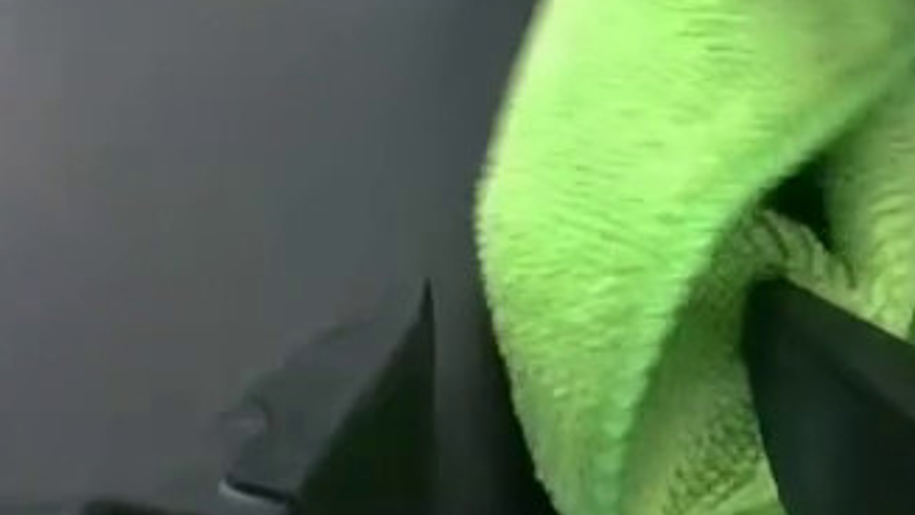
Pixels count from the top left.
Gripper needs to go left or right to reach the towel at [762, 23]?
Right.
